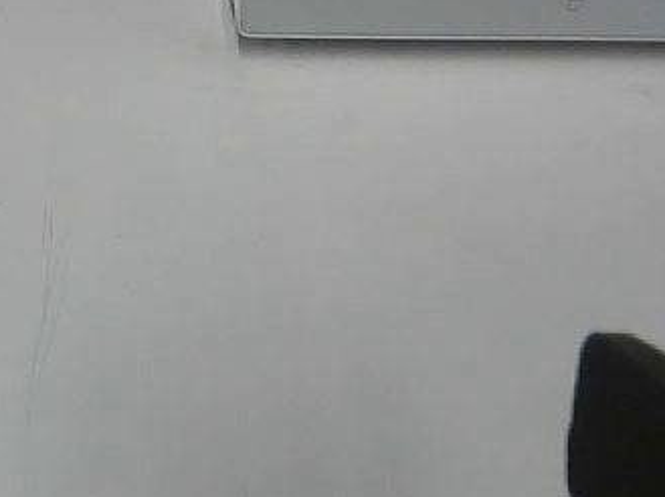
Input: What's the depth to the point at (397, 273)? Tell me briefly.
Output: Somewhere near 45.0 centimetres.
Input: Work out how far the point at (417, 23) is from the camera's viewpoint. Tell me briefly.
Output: Roughly 51.4 centimetres from the viewpoint.
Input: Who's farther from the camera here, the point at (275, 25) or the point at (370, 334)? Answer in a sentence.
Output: It's the point at (275, 25).
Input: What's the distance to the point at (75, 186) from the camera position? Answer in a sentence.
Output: The depth is 45.8 centimetres.
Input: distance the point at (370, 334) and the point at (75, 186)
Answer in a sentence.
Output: It's about 15.3 centimetres.
